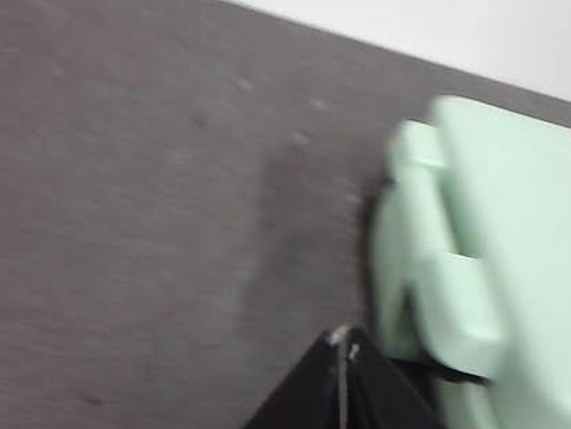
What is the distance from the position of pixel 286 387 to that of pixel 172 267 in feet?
0.822

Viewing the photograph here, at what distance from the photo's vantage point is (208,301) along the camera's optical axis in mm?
328

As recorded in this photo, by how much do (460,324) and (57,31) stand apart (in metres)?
0.419

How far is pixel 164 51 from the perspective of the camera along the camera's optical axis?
550mm

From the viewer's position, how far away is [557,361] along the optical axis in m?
0.224

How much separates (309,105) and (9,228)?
279 millimetres

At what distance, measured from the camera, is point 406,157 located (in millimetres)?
351

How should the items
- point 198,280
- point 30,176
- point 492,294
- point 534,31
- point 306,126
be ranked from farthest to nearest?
point 534,31, point 306,126, point 30,176, point 198,280, point 492,294

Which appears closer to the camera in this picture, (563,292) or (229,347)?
(563,292)

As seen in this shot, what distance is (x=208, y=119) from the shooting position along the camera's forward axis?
47.6 centimetres

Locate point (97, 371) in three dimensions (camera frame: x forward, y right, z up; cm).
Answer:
(28.0, -7.9, -6.6)

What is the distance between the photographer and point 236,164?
1.430ft

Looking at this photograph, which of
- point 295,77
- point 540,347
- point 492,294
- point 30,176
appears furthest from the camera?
point 295,77

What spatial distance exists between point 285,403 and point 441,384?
0.204 meters

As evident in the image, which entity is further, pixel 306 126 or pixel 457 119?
pixel 306 126

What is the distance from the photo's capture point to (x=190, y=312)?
319 mm

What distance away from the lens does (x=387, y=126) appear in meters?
0.549

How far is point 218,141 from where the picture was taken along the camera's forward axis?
17.86 inches

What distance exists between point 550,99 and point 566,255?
1.671 ft

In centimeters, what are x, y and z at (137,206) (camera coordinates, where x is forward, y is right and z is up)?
(37.2, -8.4, 0.5)

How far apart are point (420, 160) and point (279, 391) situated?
0.874ft

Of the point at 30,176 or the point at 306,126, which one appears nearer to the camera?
the point at 30,176

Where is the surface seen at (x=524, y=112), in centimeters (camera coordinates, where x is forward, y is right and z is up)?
(66.9, 26.0, 11.1)
